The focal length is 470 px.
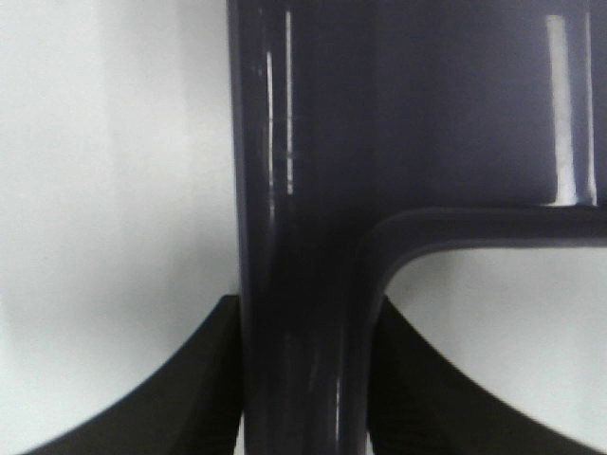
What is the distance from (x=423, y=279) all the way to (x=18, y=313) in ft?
0.362

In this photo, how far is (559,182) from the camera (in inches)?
5.29

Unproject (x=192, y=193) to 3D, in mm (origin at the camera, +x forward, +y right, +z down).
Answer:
(119, -28, -3)

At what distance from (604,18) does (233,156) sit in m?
0.104

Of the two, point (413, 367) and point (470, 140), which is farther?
point (470, 140)

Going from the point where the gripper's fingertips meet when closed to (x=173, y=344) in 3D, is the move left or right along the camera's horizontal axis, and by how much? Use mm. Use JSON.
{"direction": "left", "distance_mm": 36}

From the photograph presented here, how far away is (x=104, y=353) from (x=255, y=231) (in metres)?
0.053

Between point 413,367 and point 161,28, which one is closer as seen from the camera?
point 413,367

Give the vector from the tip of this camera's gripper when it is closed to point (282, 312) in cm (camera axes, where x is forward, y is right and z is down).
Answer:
(1.6, -0.6, -0.1)

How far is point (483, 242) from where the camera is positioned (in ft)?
0.438

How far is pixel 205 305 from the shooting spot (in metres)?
0.128

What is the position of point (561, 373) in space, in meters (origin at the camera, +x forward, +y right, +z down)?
(0.138, 0.076, 0.049)

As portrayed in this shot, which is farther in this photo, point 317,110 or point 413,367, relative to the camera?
point 317,110

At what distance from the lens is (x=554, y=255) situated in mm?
131

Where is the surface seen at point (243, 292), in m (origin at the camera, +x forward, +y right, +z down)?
(0.133, -0.017, 0.024)

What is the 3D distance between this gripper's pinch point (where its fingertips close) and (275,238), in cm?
2.7

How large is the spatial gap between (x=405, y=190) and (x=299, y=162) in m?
0.031

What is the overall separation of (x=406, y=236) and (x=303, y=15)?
0.066 metres

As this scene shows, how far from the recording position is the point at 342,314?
0.452 feet

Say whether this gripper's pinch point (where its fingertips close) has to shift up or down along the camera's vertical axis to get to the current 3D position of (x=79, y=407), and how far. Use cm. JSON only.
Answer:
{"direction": "down", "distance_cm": 2.5}

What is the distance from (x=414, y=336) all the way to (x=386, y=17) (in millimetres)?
81

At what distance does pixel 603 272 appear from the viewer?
0.131 m

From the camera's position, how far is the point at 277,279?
135mm

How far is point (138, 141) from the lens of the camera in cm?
11.5

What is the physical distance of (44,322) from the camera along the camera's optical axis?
12.7 centimetres
